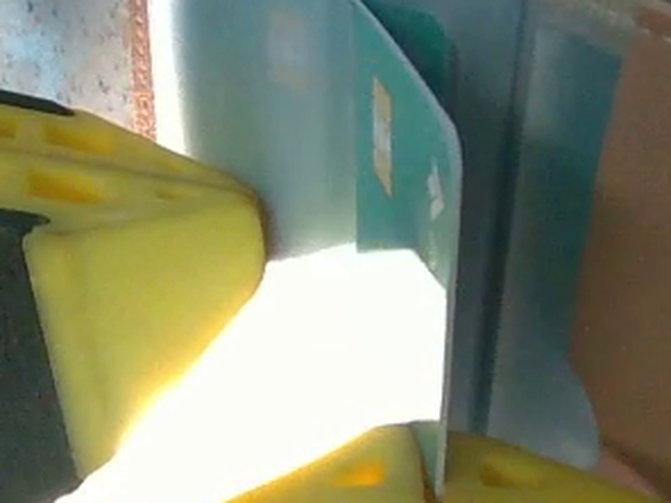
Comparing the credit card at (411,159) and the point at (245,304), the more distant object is the point at (245,304).
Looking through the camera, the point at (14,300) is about 10.5 cm away.
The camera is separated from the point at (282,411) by 16.8 cm.
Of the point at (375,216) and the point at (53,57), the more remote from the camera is the point at (53,57).
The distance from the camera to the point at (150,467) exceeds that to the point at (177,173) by 10.0 cm.
